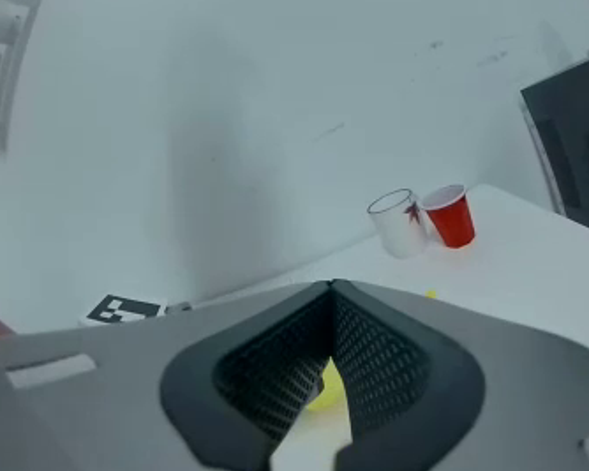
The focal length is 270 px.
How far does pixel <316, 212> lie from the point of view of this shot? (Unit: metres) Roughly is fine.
about 0.58 m
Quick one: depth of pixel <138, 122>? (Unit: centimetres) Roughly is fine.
about 61 cm
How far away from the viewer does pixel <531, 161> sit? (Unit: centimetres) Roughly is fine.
about 43 cm
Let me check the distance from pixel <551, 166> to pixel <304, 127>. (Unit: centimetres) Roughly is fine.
about 54 cm
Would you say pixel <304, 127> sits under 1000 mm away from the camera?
yep
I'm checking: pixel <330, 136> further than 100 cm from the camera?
nope
